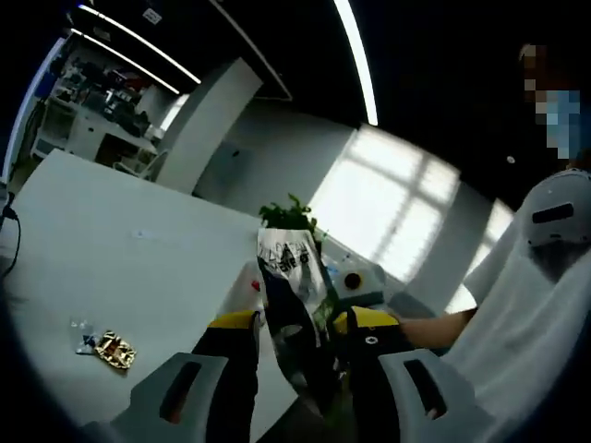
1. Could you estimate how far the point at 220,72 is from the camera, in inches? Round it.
~86 inches.
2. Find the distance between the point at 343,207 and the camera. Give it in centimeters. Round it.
~268 centimeters.
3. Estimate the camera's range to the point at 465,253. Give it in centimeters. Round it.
~189 centimeters.
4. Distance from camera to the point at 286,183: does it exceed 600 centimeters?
Nope.
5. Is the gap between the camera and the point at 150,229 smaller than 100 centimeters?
Yep.
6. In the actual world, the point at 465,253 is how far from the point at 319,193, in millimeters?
~2310 millimeters.
